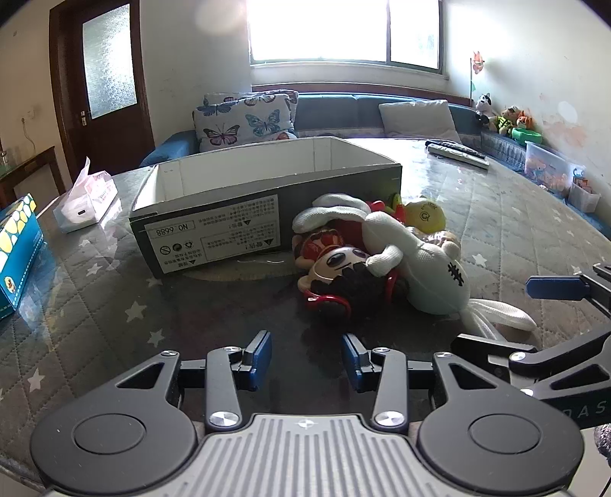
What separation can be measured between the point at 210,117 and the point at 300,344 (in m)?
1.702

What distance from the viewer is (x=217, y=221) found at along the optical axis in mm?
231

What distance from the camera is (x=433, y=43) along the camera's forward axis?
2.140m

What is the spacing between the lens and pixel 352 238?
223mm

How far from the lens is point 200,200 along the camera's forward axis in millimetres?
219

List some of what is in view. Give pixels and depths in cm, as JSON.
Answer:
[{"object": "tissue pack", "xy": [86, 202], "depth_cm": 34.1}, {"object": "open cardboard box", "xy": [214, 226], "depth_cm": 23.4}]

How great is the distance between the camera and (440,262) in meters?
0.183

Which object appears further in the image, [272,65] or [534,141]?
[272,65]

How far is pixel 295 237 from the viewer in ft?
0.769

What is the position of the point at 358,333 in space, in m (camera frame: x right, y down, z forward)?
(0.037, 0.047, 0.201)

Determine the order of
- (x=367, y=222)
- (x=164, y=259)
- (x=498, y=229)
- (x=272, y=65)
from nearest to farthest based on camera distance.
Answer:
(x=367, y=222) < (x=164, y=259) < (x=498, y=229) < (x=272, y=65)

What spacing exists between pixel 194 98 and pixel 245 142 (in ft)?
2.104

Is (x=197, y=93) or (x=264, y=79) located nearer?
(x=197, y=93)

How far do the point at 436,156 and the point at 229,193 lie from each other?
53.7 centimetres

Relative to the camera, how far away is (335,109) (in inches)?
69.70

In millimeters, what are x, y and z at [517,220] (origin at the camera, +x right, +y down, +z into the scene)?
(316, -72, 338)

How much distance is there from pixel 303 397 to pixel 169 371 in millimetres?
106

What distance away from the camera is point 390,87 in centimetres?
205.9
